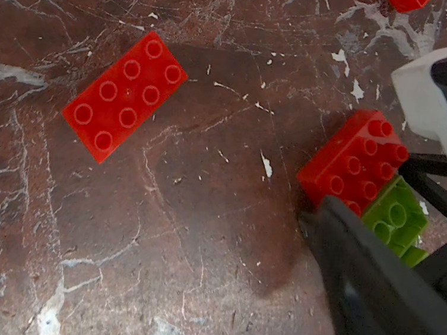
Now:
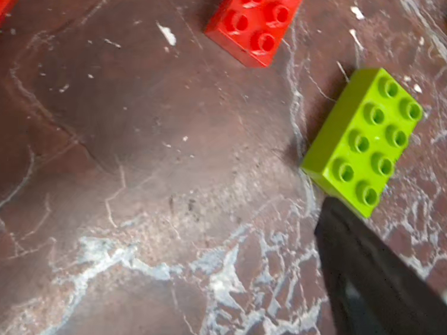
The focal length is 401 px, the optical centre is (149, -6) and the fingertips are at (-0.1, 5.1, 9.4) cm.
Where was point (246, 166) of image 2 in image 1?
[301, 310]
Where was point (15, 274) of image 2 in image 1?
[100, 326]
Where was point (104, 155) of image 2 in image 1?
[192, 251]
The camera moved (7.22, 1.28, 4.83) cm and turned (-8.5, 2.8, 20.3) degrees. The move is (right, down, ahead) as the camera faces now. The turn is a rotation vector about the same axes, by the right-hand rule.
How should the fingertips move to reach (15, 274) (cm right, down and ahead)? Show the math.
Same point in image 1: (100, 326)
Lens distortion: small
With the camera's turn undone = (100, 326) rotated by (8.5, -2.8, -20.3) degrees = (183, 237)
Disparity in x = 183 - 15 = 168 px
Pixels from centre = 183 - 149 = 34 px
Depth = (focal length × move right - pixels from centre × move ahead) / disparity = (401 × 7.22 - 34 × 4.83) / 168 = (2895.22 - 164.22) / 168 = 2731 / 168 = 16.3 cm
Right of the camera ≈ -5.5 cm
Down from the camera ≈ 10.7 cm
From the fingertips = (right, down, depth) - fingertips = (-5.5, 10.7, 16.3) - (-0.1, 5.1, 9.4) = (-5.4, 5.6, 6.9) cm
Is that point where the fingertips would close? no
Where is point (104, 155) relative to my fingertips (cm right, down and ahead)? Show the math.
Same point in image 1: (192, 251)
Lens distortion: small
With the camera's turn undone = (192, 251) rotated by (8.5, -2.8, -20.3) degrees = (240, 149)
Disparity in x = 240 - 104 = 136 px
Pixels from centre = 240 - 149 = 91 px
Depth = (focal length × move right - pixels from centre × move ahead) / disparity = (401 × 7.22 - 91 × 4.83) / 136 = (2895.22 - 439.53) / 136 = 2455.69 / 136 = 18.1 cm
Right of the camera ≈ -2.1 cm
Down from the camera ≈ 6.8 cm
From the fingertips = (right, down, depth) - fingertips = (-2.1, 6.8, 18.1) - (-0.1, 5.1, 9.4) = (-2.0, 1.7, 8.7) cm
Is that point where the fingertips would close? no
